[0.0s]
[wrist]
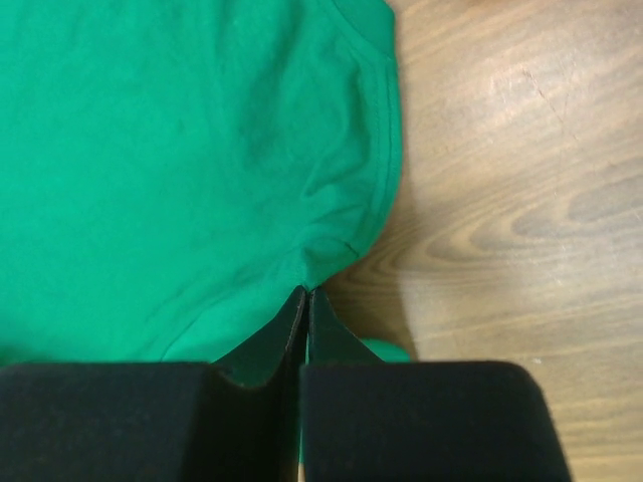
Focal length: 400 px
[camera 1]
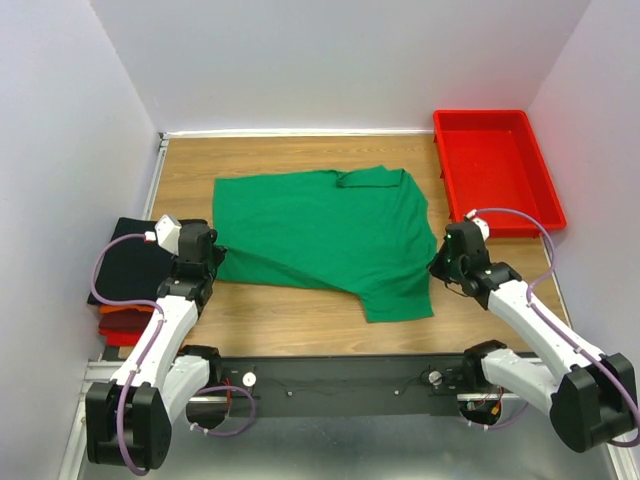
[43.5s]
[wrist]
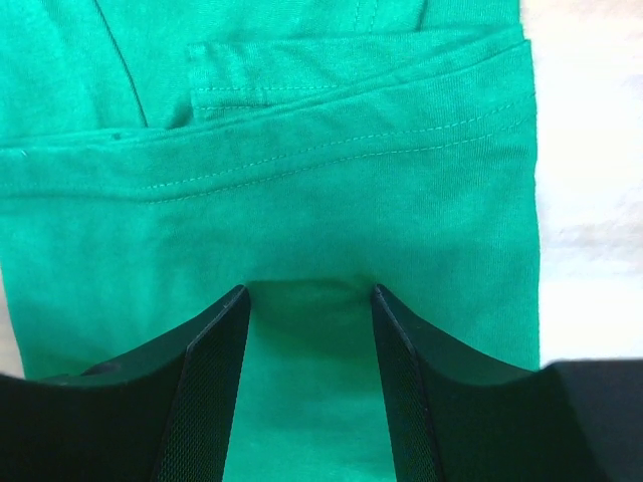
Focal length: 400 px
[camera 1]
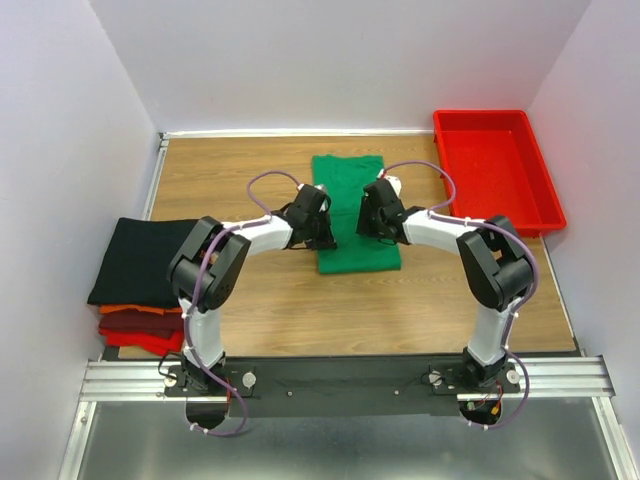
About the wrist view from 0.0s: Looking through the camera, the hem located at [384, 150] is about 19.6 centimeters away.
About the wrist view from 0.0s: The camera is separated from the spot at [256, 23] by 20.5 centimeters.
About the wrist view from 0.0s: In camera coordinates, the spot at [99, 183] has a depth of 27.0 centimeters.
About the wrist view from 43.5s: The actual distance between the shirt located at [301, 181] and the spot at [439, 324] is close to 7.2 centimeters.
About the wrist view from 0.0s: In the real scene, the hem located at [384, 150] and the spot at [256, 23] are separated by 9.6 centimeters, point to point.
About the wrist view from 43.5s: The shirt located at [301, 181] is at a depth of 14.1 centimeters.
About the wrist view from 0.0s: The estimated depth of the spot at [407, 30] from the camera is 18.6 centimeters.
